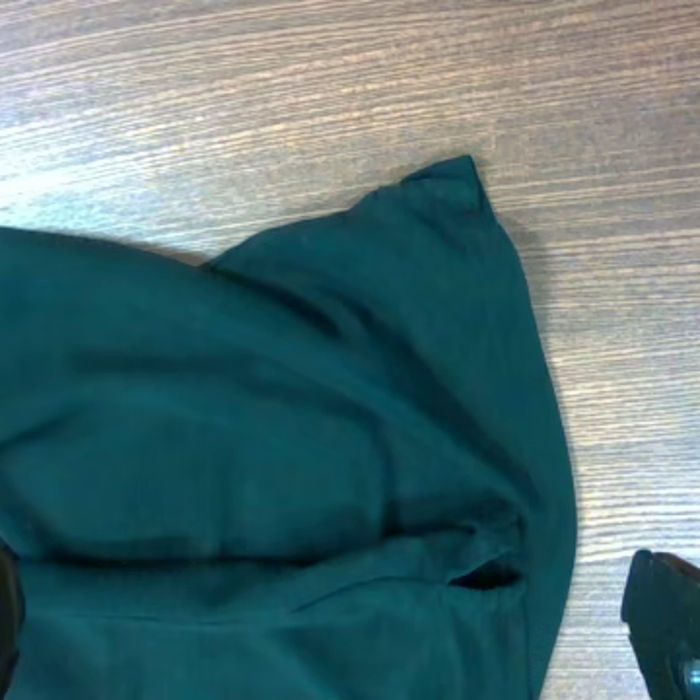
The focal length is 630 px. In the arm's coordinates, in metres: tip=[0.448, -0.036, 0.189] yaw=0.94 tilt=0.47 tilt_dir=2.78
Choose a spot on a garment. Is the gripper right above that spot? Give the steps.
Garment: pixel (249, 440)
Going straight down, the gripper lands at: (396, 434)
Gap right in the picture: about -0.070 m
Gap up in the picture: about -0.004 m
Picture right, in the arm's axes = (cos(yaw), sin(yaw)) = (cos(0.94), sin(0.94)) = (0.590, 0.808)
Picture up, in the arm's axes = (-sin(yaw), cos(yaw)) = (-0.808, 0.590)
Move = gap right * picture right + gap up * picture up = -0.070 * (0.590, 0.808) + (-0.004) * (-0.808, 0.590) = (-0.038, -0.059) m
Goal = tip + move = (0.448, -0.036) + (-0.038, -0.059) = (0.410, -0.095) m
Distance to move = sqrt((-0.038)^2 + (-0.059)^2) = 0.070 m
Lined up (within 0.02 m)? 0.070 >= 0.02, so no
